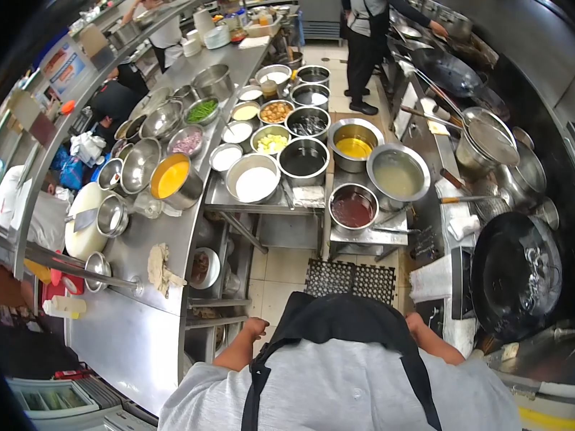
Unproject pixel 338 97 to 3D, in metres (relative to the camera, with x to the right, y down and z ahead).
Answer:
(0.474, -1.165, 1.902)

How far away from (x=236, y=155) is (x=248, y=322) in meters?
0.587

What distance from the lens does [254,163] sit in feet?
2.273

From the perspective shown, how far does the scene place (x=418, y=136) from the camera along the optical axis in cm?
96.5

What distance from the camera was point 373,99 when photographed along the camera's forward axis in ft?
6.059

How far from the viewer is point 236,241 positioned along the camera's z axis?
1353 millimetres

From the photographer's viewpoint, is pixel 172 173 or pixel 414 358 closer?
pixel 414 358

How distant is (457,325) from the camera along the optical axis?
18.93 inches

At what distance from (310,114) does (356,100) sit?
4.607ft

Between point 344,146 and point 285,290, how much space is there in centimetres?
93.2

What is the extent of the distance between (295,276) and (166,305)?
0.891 m

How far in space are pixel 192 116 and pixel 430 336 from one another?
111.0cm

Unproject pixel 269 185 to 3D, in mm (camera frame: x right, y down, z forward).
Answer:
(-54, -92, 670)

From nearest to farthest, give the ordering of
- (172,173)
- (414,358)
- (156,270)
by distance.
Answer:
(414,358), (156,270), (172,173)

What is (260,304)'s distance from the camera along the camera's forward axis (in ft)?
4.463

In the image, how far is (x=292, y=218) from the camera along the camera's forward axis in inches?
51.23

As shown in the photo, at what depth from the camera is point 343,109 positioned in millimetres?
1884

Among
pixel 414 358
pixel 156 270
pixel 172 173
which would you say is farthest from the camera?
pixel 172 173

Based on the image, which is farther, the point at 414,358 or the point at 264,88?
the point at 264,88

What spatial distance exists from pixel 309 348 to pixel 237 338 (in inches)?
13.60

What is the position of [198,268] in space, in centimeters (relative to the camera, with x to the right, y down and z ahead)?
(-39.3, 22.7, 89.3)

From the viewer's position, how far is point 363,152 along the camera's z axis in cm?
105.9
